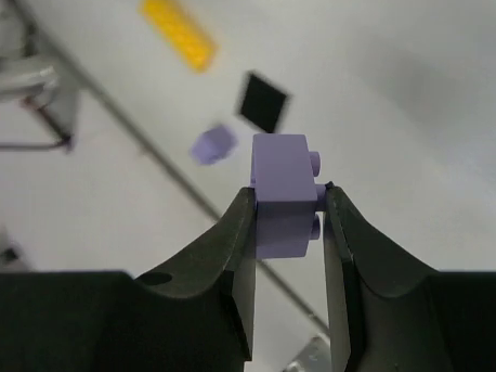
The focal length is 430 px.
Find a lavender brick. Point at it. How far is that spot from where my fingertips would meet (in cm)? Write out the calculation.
Where the fingertips would meet: at (291, 196), depth ~ 14.9 cm
Lavender brick: at (283, 194), depth ~ 13.0 cm
Ahead = object depth - fingertip depth = 13.0 - 14.9 = -1.9 cm
Right of the fingertips ~ -0.2 cm
Down from the fingertips ~ -0.3 cm
Distance = sqrt(ahead**2 + right**2 + down**2) = sqrt((-1.9)**2 + (-0.2)**2 + (-0.3)**2) = 1.9 cm
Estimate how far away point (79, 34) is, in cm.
51.6
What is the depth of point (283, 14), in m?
0.347
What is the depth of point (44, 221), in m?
0.735
